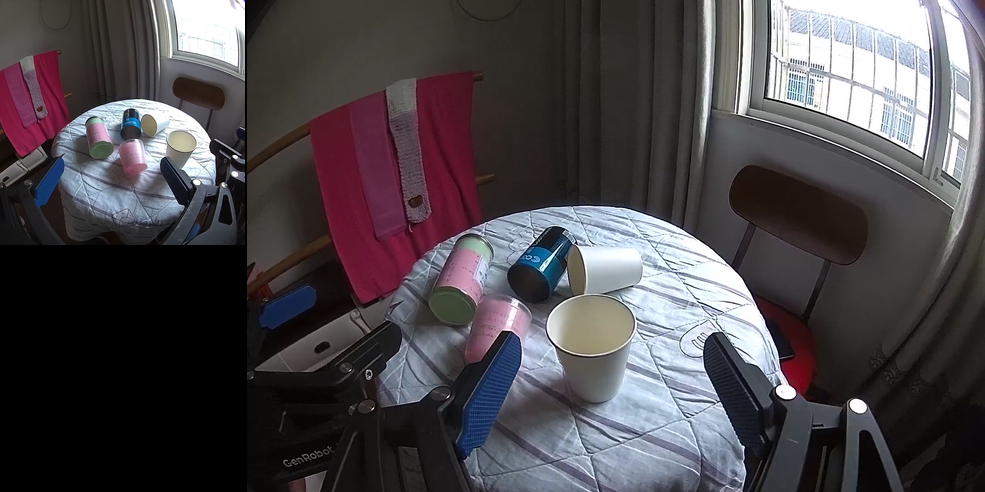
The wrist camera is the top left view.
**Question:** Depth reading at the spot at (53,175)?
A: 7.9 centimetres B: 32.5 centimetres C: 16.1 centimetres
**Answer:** A

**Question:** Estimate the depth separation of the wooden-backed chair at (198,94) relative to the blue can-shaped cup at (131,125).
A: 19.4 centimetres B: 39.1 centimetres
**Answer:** B

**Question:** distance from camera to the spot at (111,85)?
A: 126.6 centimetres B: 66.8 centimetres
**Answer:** A

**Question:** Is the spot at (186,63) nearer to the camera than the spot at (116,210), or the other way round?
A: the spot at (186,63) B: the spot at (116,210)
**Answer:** B

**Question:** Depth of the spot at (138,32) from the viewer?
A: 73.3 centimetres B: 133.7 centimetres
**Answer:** A

